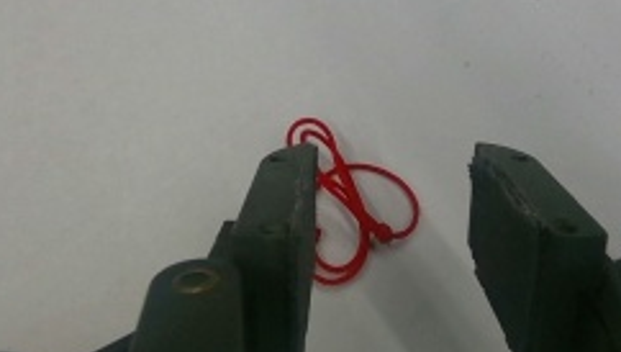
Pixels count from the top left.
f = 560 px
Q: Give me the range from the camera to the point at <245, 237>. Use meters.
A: Approx. 0.075 m.
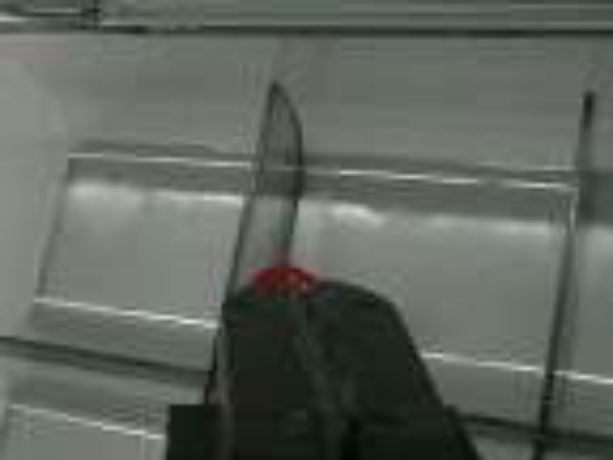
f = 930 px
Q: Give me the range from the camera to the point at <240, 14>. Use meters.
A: Approx. 0.174 m.
